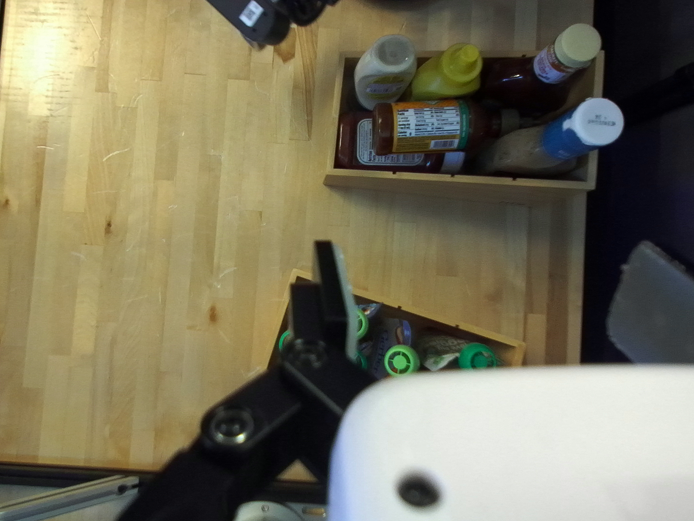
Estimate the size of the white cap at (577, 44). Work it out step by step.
Real span: about 3.9 cm
Endpoints: (562, 63), (592, 26)
Span in pixels = sqrt((592 - 562)^2 + (63 - 26)^2) = 48 px
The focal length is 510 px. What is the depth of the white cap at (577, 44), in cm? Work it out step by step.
Distance = focal length * real span / span in pixels = 510 * 3.9 / 48 = 41.4 cm
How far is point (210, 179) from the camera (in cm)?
64.6
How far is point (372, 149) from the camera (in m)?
0.581
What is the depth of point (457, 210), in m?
0.640
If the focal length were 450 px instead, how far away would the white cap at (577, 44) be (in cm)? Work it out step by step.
Distance = focal length * real span / span in pixels = 450 * 3.9 / 48 = 36.6 cm
